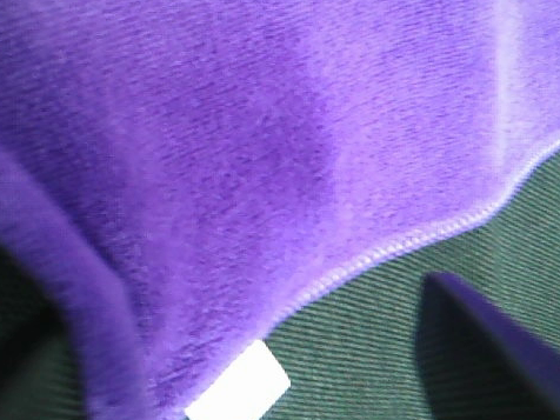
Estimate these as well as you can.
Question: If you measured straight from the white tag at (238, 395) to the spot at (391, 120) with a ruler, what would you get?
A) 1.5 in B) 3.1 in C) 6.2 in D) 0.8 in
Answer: B

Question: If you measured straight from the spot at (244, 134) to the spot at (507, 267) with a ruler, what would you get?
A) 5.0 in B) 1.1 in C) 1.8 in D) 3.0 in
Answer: A

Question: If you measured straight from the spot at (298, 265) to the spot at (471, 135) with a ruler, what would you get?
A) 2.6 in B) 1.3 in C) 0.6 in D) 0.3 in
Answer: A

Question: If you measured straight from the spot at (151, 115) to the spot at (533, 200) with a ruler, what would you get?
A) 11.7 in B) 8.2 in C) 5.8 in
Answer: C

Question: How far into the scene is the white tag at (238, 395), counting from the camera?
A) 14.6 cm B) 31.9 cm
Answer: A

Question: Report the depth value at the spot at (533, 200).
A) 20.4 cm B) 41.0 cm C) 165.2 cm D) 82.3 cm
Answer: A

